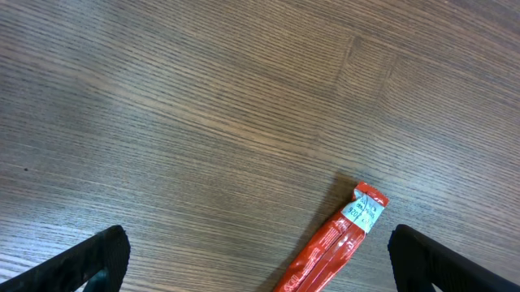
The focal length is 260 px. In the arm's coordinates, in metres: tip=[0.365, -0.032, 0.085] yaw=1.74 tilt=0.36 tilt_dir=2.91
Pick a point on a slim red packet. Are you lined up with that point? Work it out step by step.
Slim red packet: at (326, 255)
Spot straight below the gripper: (240, 176)
Offset right in the picture: about 0.064 m
Offset up in the picture: about -0.060 m
Picture right, in the arm's axes = (cos(yaw), sin(yaw)) = (cos(1.74), sin(1.74)) = (-0.168, 0.986)
Picture up, in the arm's axes = (-sin(yaw), cos(yaw)) = (-0.986, -0.168)
Move = offset right * picture right + offset up * picture up = 0.064 * (-0.168, 0.986) + (-0.060) * (-0.986, -0.168) = (0.048, 0.073) m
Goal = tip + move = (0.365, -0.032) + (0.048, 0.073) = (0.413, 0.041) m
Distance to move = sqrt(0.048^2 + 0.073^2) = 0.087 m
Lined up (within 0.02 m)? 0.087 >= 0.02, so no
